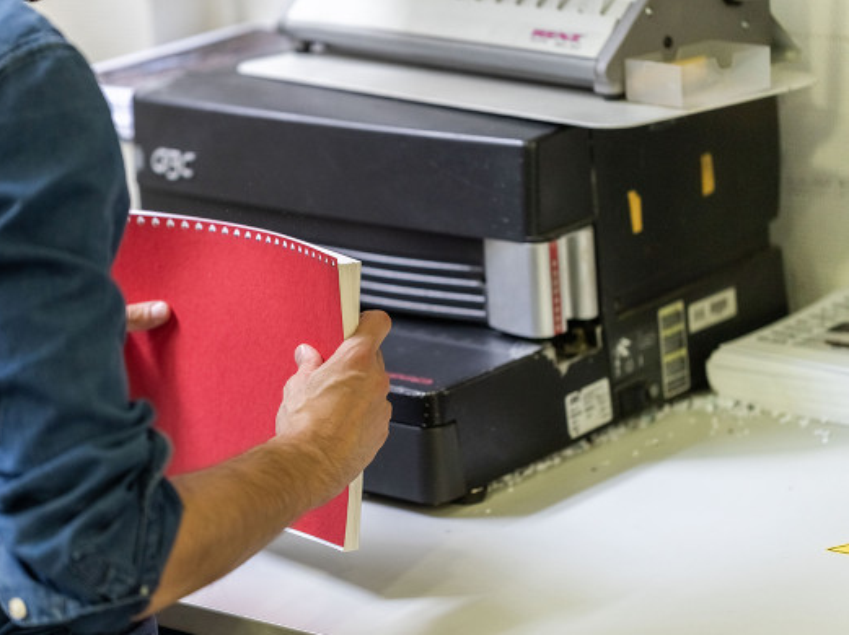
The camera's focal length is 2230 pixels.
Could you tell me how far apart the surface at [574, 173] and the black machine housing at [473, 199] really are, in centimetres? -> 8.0 centimetres.
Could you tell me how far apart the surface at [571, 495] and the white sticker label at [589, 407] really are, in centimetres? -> 9.3 centimetres.
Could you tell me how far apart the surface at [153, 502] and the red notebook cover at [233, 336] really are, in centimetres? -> 35.3 centimetres.
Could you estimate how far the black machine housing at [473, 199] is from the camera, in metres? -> 1.699 metres.
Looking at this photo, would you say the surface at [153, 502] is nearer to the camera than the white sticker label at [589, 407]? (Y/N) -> Y.
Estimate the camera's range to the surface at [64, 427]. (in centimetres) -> 120.7 centimetres.
